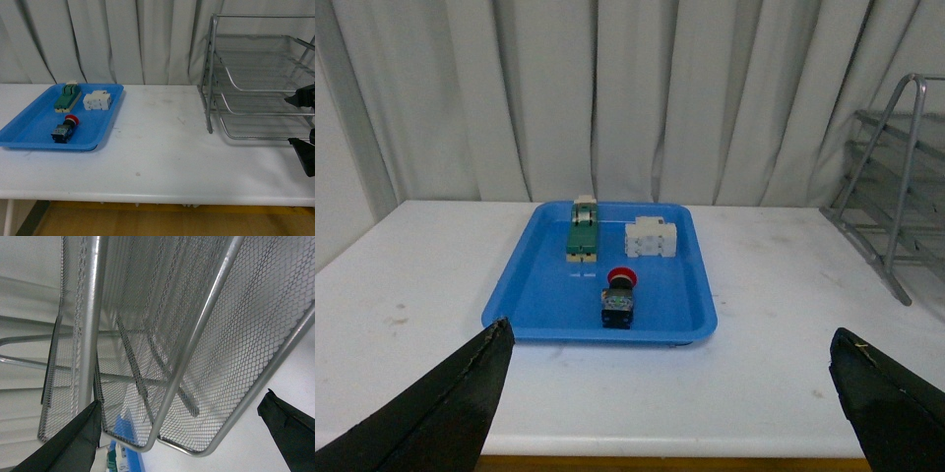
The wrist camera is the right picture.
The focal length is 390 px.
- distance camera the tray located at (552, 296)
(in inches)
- around 20.4 inches
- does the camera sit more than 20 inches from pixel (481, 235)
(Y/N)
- Y
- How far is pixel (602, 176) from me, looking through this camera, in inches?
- around 27.8 inches
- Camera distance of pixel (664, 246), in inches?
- around 23.9 inches
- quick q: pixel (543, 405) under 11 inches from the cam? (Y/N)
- N
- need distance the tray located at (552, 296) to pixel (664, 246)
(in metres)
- around 0.189 metres
